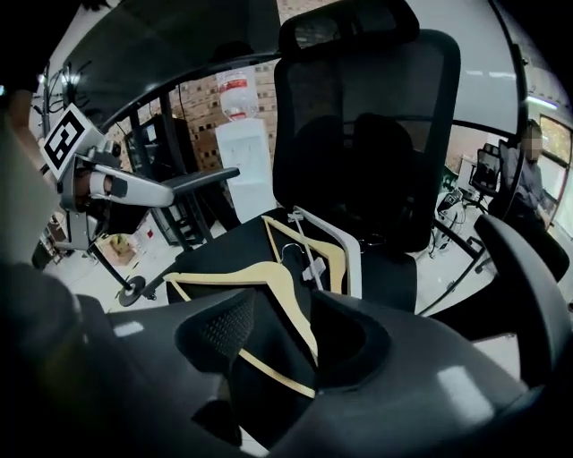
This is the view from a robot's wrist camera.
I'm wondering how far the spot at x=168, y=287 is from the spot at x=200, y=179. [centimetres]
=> 25.1
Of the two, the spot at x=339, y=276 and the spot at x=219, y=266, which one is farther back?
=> spot at x=219, y=266
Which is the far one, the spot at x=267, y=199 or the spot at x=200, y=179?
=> spot at x=267, y=199
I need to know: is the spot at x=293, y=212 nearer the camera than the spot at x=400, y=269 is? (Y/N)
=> N.
